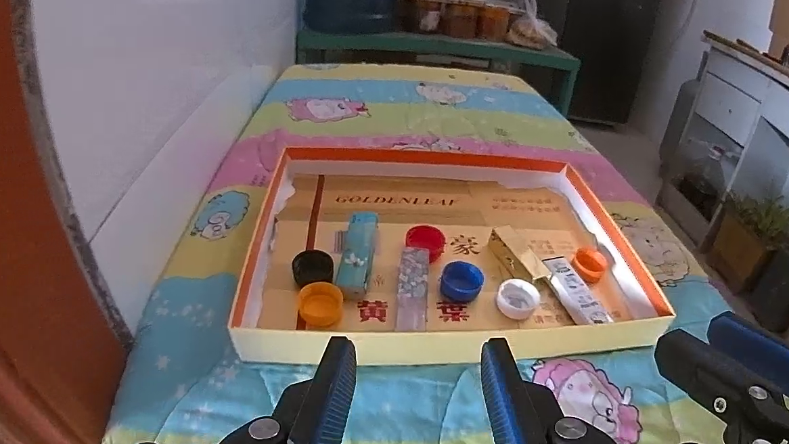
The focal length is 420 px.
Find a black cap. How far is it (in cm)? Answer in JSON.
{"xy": [312, 266], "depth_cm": 28.9}
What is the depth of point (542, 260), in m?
0.33
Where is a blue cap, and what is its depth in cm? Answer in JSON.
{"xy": [461, 281], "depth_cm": 30.7}
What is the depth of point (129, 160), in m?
0.23
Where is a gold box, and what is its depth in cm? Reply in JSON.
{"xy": [521, 254], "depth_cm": 31.6}
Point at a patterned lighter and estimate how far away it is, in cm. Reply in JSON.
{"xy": [413, 285], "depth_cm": 27.4}
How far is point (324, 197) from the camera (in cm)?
38.1
